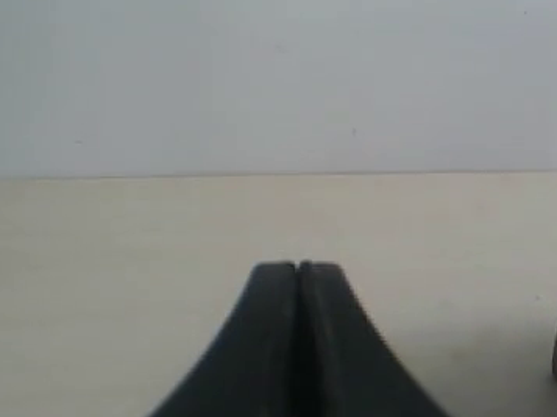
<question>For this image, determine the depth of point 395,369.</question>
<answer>Around 3.5 inches</answer>
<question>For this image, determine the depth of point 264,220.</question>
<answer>Around 26.0 inches</answer>
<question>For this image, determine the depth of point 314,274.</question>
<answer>Around 4.4 inches</answer>
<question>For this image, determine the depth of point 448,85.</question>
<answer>Around 28.8 inches</answer>
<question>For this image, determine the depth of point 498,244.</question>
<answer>Around 25.6 inches</answer>
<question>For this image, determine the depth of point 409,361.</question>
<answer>Around 19.8 inches</answer>
